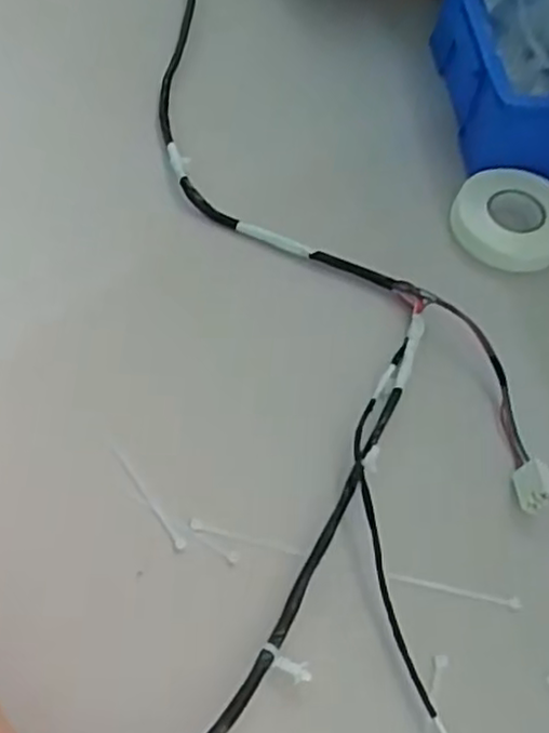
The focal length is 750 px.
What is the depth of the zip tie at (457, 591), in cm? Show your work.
Opposite edges: (390, 573), (522, 605)
True size: about 8.0 cm
Size in the image = sqrt((522 - 390)^2 + (605 - 573)^2) = 136 px
Depth = focal length * true size / size in the image = 750 * 8.0 / 136 = 44.1 cm
